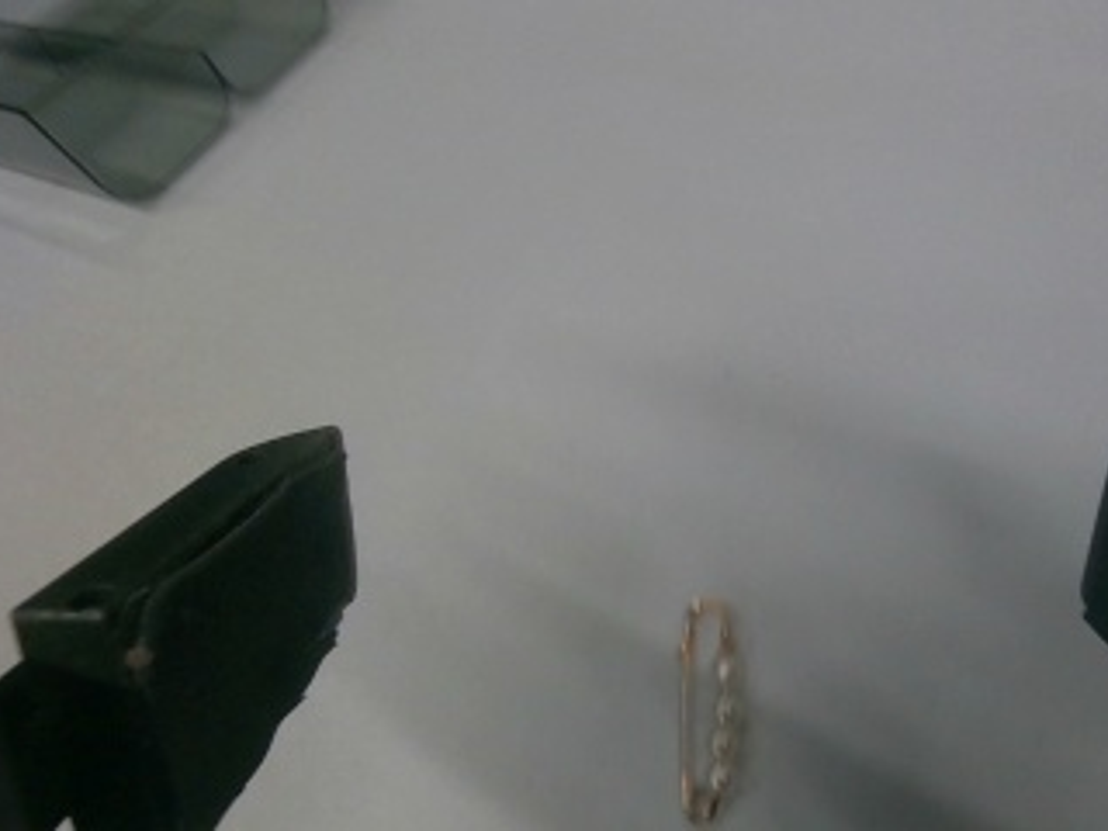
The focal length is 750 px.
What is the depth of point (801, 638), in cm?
13.7
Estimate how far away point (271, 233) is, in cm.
24.1
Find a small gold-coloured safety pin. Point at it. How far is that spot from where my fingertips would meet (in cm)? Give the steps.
Where the fingertips would meet: at (698, 473), depth ≈ 11.2 cm
Small gold-coloured safety pin: at (704, 711), depth ≈ 13.4 cm
Ahead = object depth − fingertip depth = 13.4 − 11.2 = 2.2 cm
Right of the fingertips ≈ 0.3 cm
Down from the fingertips ≈ 4.4 cm
Total distance = √(ahead² + right² + down²) = √(2.2² + 0.3² + 4.4²) = 4.9 cm
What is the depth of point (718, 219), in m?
0.197
